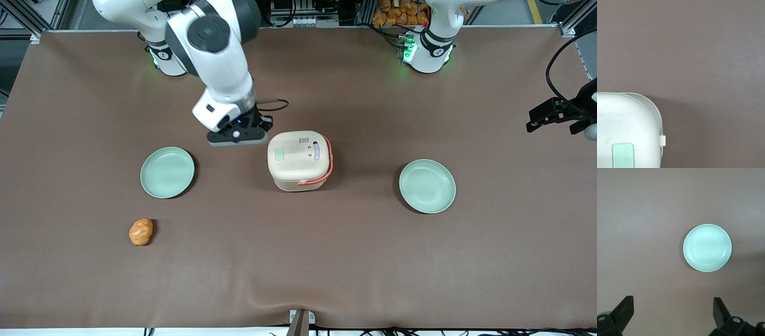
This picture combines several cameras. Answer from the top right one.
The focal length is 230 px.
Give me the direct distance from the pale green button at pixel <623, 161> to pixel <719, 28>.
308 millimetres
distance camera pixel <657, 123>
348 millimetres
Not the pixel distance, the real one: how far is pixel <711, 53> from pixel <651, 67>?
118 millimetres
